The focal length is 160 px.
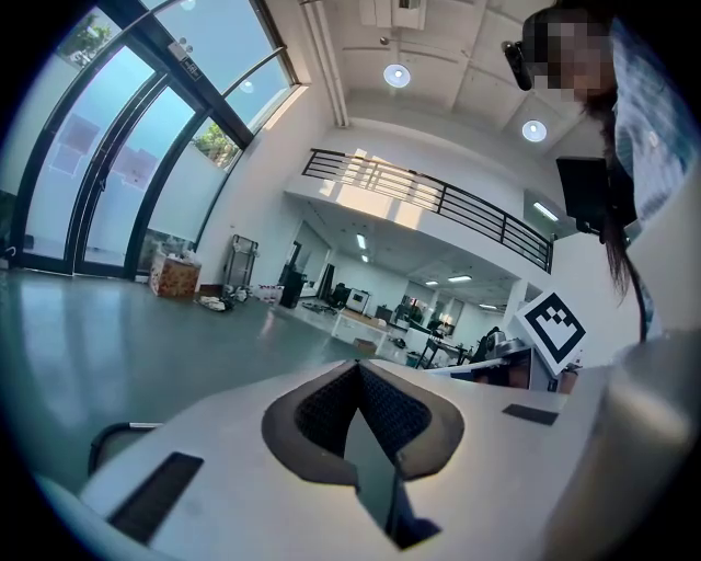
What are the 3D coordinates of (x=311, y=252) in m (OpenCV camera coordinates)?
(-1.768, -1.077, 6.458)

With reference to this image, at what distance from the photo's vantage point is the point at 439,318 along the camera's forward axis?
6.957 meters

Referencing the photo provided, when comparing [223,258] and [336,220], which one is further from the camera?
[336,220]

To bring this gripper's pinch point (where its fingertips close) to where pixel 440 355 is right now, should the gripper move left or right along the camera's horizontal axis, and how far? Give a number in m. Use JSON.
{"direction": "right", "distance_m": 1.770}

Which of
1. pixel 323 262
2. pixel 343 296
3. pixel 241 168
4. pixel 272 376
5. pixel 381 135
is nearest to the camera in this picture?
pixel 272 376

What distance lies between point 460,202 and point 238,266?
4607 mm

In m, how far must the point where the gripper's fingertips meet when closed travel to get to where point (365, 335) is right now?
5.238

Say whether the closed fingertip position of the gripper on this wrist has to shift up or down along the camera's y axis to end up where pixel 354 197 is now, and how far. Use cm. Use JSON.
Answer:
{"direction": "up", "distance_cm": 165.8}

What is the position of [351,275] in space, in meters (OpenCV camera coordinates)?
(-0.215, -0.175, 7.580)

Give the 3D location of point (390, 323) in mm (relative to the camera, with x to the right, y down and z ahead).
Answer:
(1565, 2007, 7232)

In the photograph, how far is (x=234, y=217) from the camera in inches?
93.45

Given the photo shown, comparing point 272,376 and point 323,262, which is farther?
point 323,262

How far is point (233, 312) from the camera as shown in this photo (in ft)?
6.902

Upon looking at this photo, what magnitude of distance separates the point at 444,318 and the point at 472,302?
1501 mm

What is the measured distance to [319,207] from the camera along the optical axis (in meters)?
4.344

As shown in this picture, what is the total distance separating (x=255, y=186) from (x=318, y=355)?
303.1 centimetres

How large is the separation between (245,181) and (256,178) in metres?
0.254

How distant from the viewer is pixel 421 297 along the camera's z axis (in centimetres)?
718.1

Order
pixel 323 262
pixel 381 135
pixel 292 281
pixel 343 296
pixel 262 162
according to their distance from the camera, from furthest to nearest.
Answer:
pixel 323 262
pixel 343 296
pixel 292 281
pixel 381 135
pixel 262 162

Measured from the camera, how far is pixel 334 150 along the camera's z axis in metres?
3.413

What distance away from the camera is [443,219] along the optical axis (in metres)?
2.827

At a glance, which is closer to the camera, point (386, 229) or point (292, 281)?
point (386, 229)

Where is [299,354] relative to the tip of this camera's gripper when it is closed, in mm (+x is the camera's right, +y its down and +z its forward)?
(-693, 864, 1749)

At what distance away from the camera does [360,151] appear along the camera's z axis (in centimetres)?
332.2

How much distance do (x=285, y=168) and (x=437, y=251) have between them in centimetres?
408.6

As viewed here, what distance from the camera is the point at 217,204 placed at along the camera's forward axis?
2.086 m

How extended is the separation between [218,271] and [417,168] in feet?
14.605
